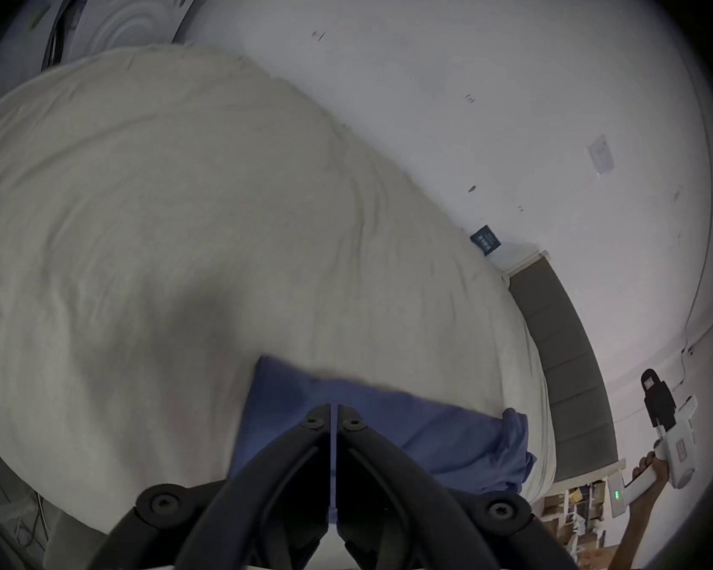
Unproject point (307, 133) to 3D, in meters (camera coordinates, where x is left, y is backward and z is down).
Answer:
(0.108, -0.498, -0.362)

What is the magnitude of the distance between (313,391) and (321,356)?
0.04 metres

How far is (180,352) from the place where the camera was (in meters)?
0.14

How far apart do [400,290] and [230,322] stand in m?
0.27

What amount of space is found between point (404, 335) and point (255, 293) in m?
0.21

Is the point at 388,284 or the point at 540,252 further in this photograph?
the point at 540,252

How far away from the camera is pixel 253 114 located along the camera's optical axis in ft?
1.28

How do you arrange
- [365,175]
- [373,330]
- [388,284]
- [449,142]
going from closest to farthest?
[373,330] < [388,284] < [365,175] < [449,142]

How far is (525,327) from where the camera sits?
972 mm

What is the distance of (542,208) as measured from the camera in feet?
3.43

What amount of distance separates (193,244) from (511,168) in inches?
50.84

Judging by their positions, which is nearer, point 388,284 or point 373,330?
point 373,330

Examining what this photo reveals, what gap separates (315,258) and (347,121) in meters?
0.91

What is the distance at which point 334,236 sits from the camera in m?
0.34

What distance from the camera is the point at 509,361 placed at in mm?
642

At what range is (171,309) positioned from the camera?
0.15 metres

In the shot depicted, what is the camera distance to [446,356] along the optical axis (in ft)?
1.30

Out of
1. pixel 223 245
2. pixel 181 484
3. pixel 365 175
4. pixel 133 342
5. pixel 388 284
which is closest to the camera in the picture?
pixel 181 484

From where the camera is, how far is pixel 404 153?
98.3cm

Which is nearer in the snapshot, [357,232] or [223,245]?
[223,245]

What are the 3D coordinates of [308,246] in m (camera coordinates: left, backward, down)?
(0.059, -0.296, -0.049)

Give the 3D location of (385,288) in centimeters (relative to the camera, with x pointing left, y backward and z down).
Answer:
(-4.3, -36.0, 0.6)

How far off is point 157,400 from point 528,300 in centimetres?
142.7
